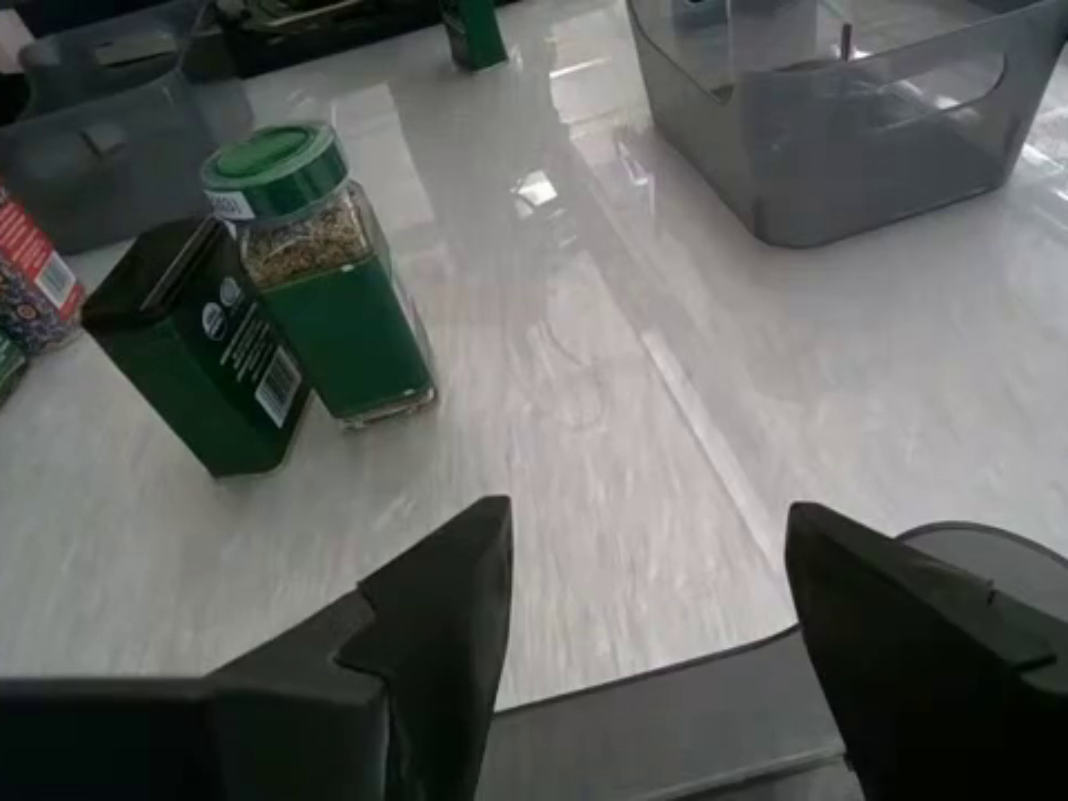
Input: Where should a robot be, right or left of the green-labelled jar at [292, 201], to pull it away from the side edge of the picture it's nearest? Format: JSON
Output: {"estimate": "right"}
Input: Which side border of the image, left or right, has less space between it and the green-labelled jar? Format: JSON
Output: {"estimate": "left"}
